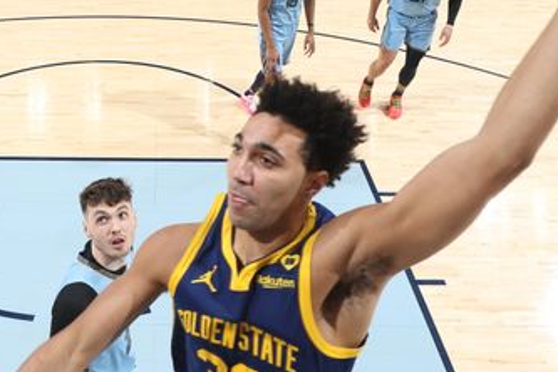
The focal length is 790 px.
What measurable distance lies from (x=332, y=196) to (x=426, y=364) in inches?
61.9

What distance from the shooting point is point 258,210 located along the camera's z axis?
5.83 ft

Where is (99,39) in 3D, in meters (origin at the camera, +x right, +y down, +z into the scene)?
(-1.75, -1.43, 7.45)

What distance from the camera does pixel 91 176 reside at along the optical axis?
5.36m

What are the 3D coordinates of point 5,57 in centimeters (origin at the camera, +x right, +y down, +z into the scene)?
(-251, -118, 693)

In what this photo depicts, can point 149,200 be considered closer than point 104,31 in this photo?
Yes

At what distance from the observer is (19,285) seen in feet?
14.4

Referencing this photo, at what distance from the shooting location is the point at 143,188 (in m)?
5.27

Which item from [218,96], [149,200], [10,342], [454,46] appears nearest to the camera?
[10,342]

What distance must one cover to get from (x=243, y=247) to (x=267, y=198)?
18 centimetres

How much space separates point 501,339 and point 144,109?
10.6 feet

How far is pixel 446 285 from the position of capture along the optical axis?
4.84 meters

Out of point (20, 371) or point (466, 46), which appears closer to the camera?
point (20, 371)

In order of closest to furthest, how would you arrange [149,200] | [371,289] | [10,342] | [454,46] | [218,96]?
[371,289], [10,342], [149,200], [218,96], [454,46]

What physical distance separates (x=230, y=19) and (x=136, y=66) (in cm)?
155

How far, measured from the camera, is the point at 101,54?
23.5 ft

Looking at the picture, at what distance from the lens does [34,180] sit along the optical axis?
17.3 feet

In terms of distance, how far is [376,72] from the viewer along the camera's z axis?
21.5 feet

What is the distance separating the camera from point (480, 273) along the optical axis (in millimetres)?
4966

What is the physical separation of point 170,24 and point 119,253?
560cm

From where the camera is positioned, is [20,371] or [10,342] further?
[10,342]

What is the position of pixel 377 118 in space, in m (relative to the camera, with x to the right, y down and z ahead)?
(0.78, -0.56, 6.58)

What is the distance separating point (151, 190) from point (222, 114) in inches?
51.5
